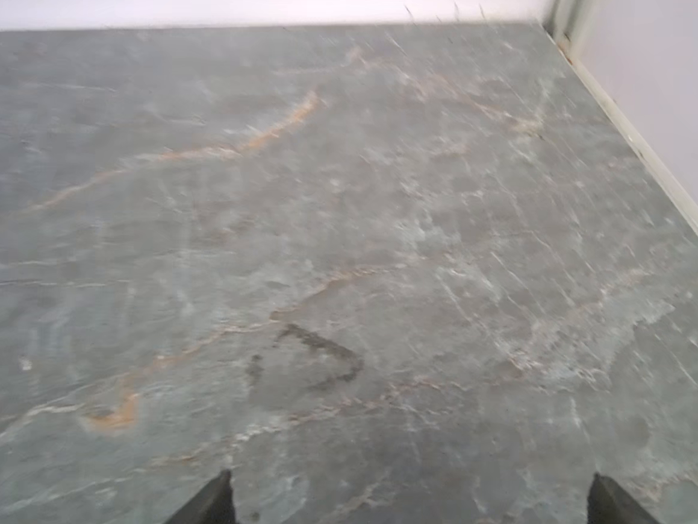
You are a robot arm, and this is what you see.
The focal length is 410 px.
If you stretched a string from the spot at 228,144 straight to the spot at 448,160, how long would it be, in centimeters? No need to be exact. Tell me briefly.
That's roughly 14 cm.

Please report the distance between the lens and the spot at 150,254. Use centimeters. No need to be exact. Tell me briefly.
Close to 22 cm.

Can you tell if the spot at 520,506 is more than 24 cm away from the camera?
no

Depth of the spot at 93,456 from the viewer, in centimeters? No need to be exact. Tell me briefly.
That's 17 cm.

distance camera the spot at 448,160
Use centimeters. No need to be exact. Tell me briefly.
Around 26 cm.

